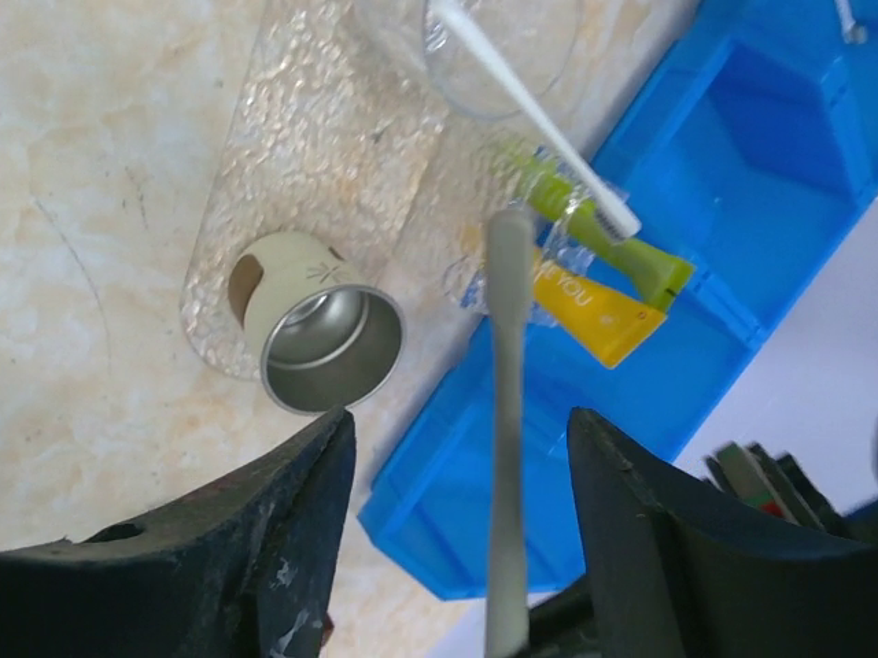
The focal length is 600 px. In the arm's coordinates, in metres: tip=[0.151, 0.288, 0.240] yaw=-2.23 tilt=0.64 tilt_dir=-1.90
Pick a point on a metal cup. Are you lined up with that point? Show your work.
Metal cup: pixel (318, 318)
Where the gripper would land, going straight down: (202, 138)
Offset right in the picture ~ 0.032 m
Offset up in the picture ~ -0.108 m
Picture right, in the arm's axes = (cos(yaw), sin(yaw)) = (cos(-2.23), sin(-2.23)) = (-0.612, -0.790)
Picture up, in the arm's axes = (-sin(yaw), cos(yaw)) = (0.790, -0.612)
Move = offset right * picture right + offset up * picture up = 0.032 * (-0.612, -0.790) + (-0.108) * (0.790, -0.612) = (-0.105, 0.041) m
Goal = tip + move = (0.151, 0.288) + (-0.105, 0.041) = (0.046, 0.329) m
Length of the move = sqrt((-0.105)**2 + 0.041**2) = 0.113 m
Lined up (within 0.02 m)? 0.113 >= 0.02, so no
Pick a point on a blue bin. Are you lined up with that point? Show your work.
Blue bin: pixel (775, 122)
Where the gripper would land, going straight down: (202, 138)
Offset right in the picture ~ 0.402 m
Offset up in the picture ~ -0.047 m (measured parallel to the ground, though from here the point appears above the landing spot)
Picture right, in the arm's axes = (cos(yaw), sin(yaw)) = (cos(-2.23), sin(-2.23)) = (-0.612, -0.790)
Picture up, in the arm's axes = (-sin(yaw), cos(yaw)) = (0.790, -0.612)
Move = offset right * picture right + offset up * picture up = 0.402 * (-0.612, -0.790) + (-0.047) * (0.790, -0.612) = (-0.283, -0.289) m
Goal = tip + move = (0.151, 0.288) + (-0.283, -0.289) = (-0.132, -0.001) m
Length of the move = sqrt((-0.283)**2 + (-0.289)**2) = 0.404 m
Lined up (within 0.02 m)? 0.404 >= 0.02, so no
